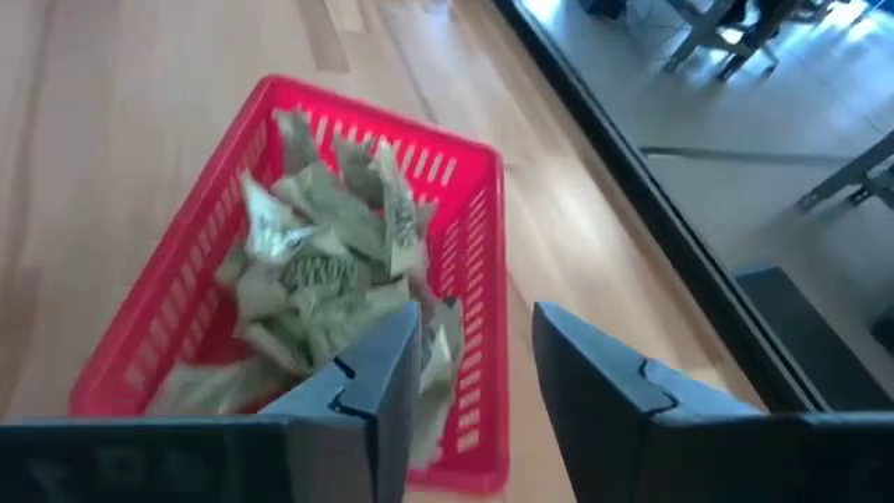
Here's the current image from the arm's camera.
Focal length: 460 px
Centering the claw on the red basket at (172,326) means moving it 3.7 in to the left and 0.6 in down.
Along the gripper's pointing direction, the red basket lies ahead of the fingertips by 1.0 in.
